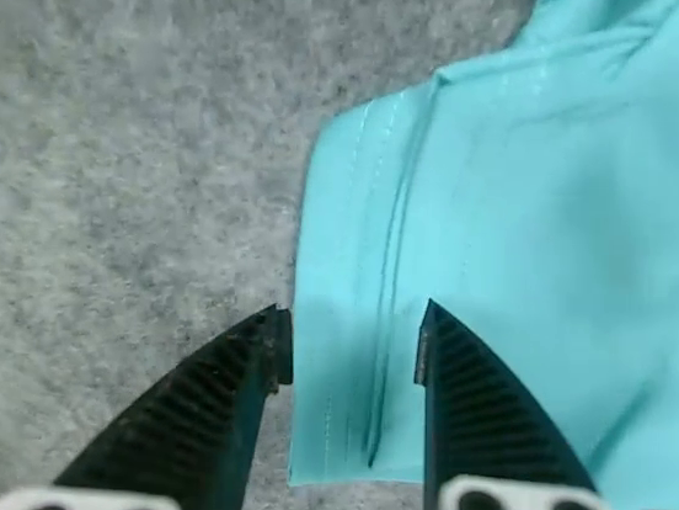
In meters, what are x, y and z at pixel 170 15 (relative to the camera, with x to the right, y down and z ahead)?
(-0.034, -0.049, 0.113)

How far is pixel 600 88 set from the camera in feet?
0.39

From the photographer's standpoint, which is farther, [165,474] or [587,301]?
[587,301]

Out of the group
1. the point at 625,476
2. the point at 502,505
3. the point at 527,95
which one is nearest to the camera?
the point at 502,505

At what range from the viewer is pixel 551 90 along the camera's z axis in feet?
0.39

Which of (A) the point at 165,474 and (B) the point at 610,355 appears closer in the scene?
(A) the point at 165,474

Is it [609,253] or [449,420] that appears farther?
[609,253]

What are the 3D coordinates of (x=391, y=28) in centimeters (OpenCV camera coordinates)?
(1.1, -4.6, 11.5)

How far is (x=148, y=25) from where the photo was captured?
11.3 centimetres

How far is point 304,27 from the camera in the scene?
114 millimetres

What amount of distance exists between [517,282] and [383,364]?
0.04 metres

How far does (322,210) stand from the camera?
13.1cm

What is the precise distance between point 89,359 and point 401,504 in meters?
0.10

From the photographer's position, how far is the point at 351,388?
15.1cm

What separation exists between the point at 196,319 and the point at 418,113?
0.250 feet

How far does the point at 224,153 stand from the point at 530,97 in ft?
0.22

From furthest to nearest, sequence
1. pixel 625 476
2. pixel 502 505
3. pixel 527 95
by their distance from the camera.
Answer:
pixel 625 476 > pixel 527 95 > pixel 502 505

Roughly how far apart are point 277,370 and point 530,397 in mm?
53

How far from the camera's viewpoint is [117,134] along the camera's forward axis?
0.404 feet

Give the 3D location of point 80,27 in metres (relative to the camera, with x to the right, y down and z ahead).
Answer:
(-0.053, -0.047, 0.113)

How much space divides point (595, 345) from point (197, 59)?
0.12 m

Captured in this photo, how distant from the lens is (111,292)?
141mm

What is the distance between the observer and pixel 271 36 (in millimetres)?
115
